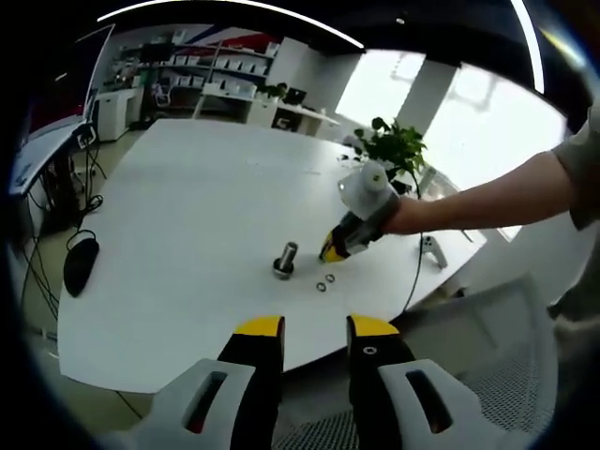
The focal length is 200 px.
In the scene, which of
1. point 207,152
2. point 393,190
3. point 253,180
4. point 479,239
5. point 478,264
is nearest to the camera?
point 393,190

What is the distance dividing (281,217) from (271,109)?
2.77m

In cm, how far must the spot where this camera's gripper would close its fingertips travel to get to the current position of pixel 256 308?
17.9

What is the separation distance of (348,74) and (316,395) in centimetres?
534.6

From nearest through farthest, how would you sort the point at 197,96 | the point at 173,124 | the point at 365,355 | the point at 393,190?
the point at 365,355 < the point at 393,190 < the point at 173,124 < the point at 197,96

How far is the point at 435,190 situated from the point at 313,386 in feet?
5.50

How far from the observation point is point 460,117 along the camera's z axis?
194.9cm

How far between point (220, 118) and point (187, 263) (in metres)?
4.58

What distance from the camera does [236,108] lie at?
3969mm

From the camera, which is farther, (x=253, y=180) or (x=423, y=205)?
(x=253, y=180)

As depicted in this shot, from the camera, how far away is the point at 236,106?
3.93 meters

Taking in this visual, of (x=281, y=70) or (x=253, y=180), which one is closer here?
(x=253, y=180)

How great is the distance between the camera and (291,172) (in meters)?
0.68

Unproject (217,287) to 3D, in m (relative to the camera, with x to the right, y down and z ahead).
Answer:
(-0.144, 0.089, 0.270)

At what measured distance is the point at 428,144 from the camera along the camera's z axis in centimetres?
247.7

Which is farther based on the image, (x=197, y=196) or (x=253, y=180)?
(x=253, y=180)

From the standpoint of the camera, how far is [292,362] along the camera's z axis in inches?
8.88

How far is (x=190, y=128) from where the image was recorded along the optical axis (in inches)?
28.44

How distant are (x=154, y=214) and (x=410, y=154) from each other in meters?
1.11

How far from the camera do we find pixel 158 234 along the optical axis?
28.6 cm

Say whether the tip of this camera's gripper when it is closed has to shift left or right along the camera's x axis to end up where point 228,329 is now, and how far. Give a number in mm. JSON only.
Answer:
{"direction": "left", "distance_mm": 112}

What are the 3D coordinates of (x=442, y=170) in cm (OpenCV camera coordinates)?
(190.7, -86.2, 237.6)

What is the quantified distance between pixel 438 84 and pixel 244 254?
11.850ft

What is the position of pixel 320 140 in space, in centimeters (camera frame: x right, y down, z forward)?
(5.6, -62.2, 129.7)

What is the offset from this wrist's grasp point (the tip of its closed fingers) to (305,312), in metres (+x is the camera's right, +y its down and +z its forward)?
(-0.008, 0.082, 0.171)

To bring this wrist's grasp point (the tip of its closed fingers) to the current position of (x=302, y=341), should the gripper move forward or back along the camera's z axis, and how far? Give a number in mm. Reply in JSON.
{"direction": "forward", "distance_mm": 130}

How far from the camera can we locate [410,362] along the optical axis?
6.0 centimetres
